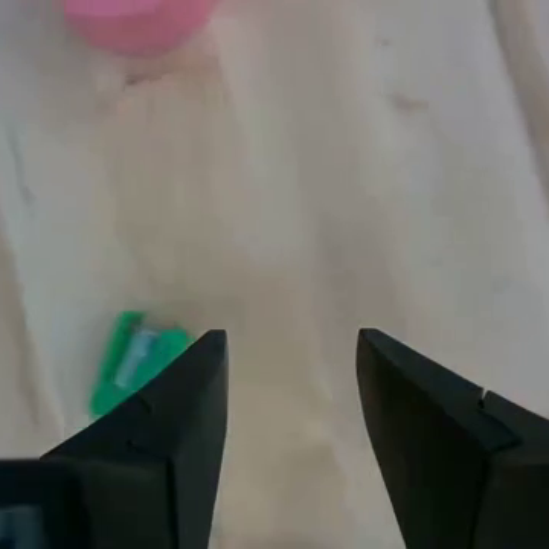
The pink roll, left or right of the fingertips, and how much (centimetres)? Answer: 4.7cm to the left
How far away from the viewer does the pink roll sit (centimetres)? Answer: About 15.6cm
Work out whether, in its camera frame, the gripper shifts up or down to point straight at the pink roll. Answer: Up
